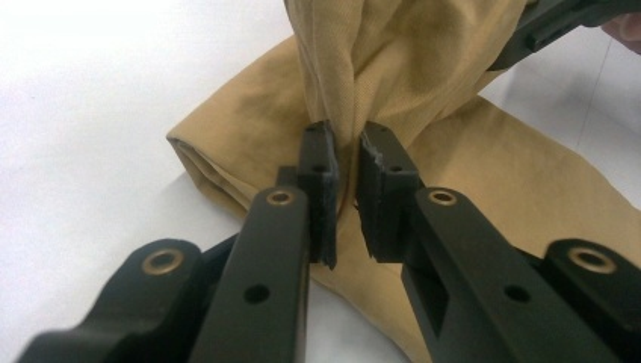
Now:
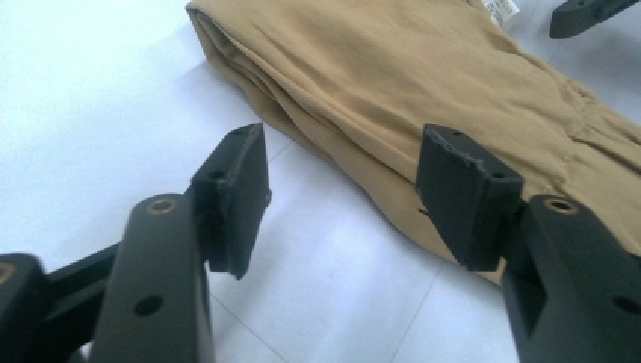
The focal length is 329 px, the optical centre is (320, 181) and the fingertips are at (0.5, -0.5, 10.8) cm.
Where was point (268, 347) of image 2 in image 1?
out of view
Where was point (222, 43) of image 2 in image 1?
[209, 170]
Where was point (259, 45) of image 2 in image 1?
[245, 174]
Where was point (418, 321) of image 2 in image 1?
out of view
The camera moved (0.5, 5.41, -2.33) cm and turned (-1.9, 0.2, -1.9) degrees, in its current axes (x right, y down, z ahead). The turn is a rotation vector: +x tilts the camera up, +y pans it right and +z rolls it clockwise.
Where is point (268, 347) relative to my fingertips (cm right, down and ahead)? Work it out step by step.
Same point in image 1: out of view, so can't triangulate
Depth ≈ 12.1 cm
Right of the camera = (x − centre x) × depth / focal length = (268 − 320) × 12.1 / 329 = -1.9 cm
Down from the camera = (y − centre y) × depth / focal length = (347 − 181) × 12.1 / 329 = 6.1 cm
From the fingertips = (right, down, depth) − fingertips = (-1.9, 6.1, 12.1) − (0.5, -0.5, 10.8) = (-2.4, 6.6, 1.3) cm
Is that point where the fingertips would close? no
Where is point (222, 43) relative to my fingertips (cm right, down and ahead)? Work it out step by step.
Same point in image 1: (209, 170)
Lens distortion: small
With the camera's turn undone = (209, 170) rotated by (1.9, -0.2, 1.9) degrees = (208, 155)
Shift in y = 155 − 43 = 112 px
Pixels from centre = 155 − 181 = -26 px
Depth = (focal length × move down − pixels from centre × move ahead) / shift = (329 × 5.41 − (-26) × (-2.33)) / 112 = (1779.89 − 60.58) / 112 = 1719.31 / 112 = 15.4 cm
Right of the camera = (x − centre x) × depth / focal length = (222 − 320) × 15.4 / 329 = -4.6 cm
Down from the camera = (y − centre y) × depth / focal length = (43 − 181) × 15.4 / 329 = -6.5 cm
From the fingertips = (right, down, depth) − fingertips = (-4.6, -6.5, 15.4) − (0.5, -0.5, 10.8) = (-5.1, -6.0, 4.6) cm
Is that point where the fingertips would close? no
